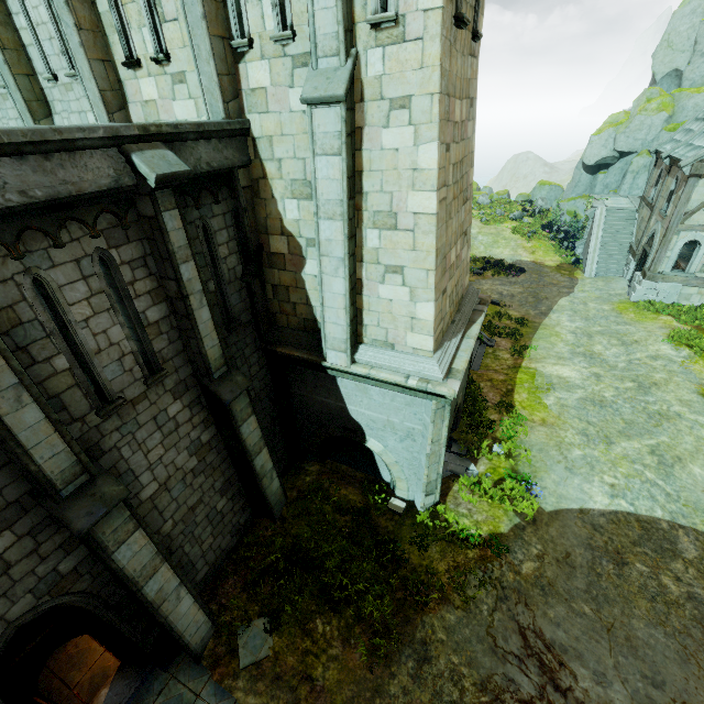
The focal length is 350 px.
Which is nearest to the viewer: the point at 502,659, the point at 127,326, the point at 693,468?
the point at 127,326

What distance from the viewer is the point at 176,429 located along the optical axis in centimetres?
770

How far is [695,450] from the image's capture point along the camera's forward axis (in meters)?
12.1

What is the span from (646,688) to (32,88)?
67.7ft

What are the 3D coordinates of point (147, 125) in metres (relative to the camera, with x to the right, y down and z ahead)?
(-3.23, -3.58, 5.58)

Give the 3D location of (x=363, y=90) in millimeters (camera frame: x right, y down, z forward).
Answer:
(205, -4633, 6242)

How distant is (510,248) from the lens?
30922mm

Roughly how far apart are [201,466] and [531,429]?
1125cm

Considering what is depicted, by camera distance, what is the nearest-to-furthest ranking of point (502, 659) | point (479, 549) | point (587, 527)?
1. point (502, 659)
2. point (479, 549)
3. point (587, 527)

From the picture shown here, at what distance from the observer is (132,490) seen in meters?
6.97

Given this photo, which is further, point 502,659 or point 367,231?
point 502,659

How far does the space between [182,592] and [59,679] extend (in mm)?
3813

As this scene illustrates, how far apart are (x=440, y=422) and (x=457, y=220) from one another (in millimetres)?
4878

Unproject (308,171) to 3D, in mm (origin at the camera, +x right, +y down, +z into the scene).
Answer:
(-909, -3785, 7363)

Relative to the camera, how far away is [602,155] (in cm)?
3120

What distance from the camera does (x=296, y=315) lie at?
9.28 m

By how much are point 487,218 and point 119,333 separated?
3731cm

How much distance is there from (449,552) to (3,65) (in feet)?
56.5

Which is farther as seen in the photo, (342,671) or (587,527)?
(587,527)

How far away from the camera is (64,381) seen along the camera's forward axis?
557cm

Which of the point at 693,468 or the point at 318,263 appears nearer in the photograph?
the point at 318,263

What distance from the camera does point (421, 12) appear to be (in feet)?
17.7

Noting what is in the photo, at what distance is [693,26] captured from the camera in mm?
27031
